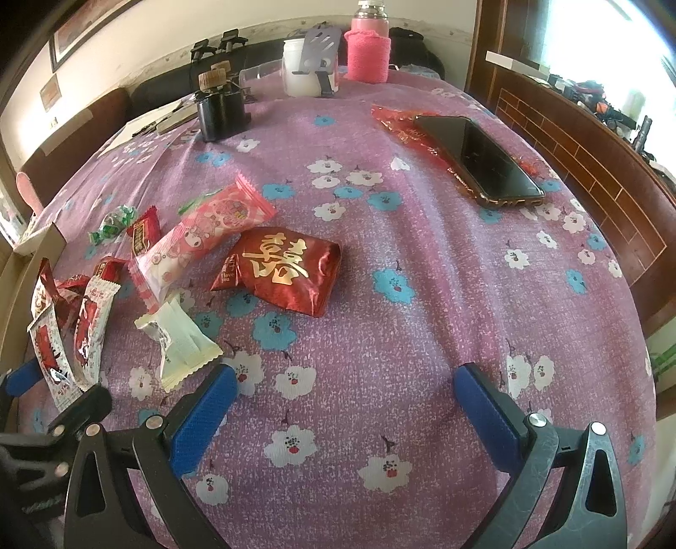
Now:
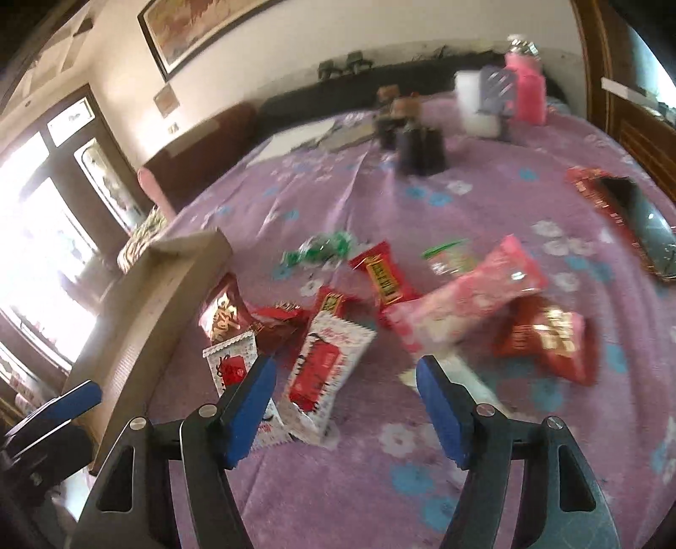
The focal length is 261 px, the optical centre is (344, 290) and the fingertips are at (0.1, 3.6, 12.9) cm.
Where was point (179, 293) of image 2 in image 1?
[23, 286]
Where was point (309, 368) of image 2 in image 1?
[81, 325]
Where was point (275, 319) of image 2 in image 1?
[67, 289]
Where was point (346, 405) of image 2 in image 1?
[110, 356]
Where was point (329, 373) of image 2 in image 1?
[90, 326]
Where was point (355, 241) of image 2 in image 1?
[138, 211]
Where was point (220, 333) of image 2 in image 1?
[37, 310]
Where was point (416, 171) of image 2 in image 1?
[214, 137]
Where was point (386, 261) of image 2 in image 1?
[148, 223]
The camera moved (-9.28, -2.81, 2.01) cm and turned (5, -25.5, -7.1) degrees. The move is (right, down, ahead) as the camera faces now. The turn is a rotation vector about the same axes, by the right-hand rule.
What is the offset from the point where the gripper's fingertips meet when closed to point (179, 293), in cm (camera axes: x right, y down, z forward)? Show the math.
In image 1: (23, 286)
Lens distortion: too large to triangulate
Depth ≈ 21.6 cm
Right of the camera ≈ -15.9 cm
Down from the camera ≈ 0.2 cm
Offset = (right, down, depth) − fingertips = (-15.9, 0.2, 21.6) − (0.1, 3.6, 12.9) = (-16.0, -3.4, 8.7) cm
Between the fingers? no
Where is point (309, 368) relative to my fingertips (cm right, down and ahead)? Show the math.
In image 1: (81, 325)
Lens distortion: too large to triangulate
Depth ≈ 14.6 cm
Right of the camera = (x − centre x) × depth ÷ focal length = (309 − 344) × 14.6 ÷ 261 = -2.0 cm
Down from the camera = (y − centre y) × depth ÷ focal length = (368 − 290) × 14.6 ÷ 261 = 4.4 cm
Offset = (right, down, depth) − fingertips = (-2.0, 4.4, 14.6) − (0.1, 3.6, 12.9) = (-2.1, 0.8, 1.7) cm
Between the fingers? maybe
